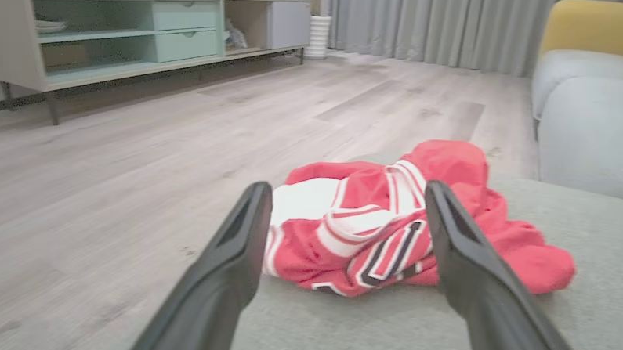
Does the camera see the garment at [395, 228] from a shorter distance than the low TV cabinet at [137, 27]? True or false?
True.
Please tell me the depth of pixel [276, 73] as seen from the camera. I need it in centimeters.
275.0 centimeters.
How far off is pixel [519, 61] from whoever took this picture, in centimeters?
325.0 centimeters.
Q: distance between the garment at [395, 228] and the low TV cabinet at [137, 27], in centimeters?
199.8 centimeters.
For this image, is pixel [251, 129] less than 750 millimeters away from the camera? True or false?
False.
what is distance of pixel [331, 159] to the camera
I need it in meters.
1.422 meters.
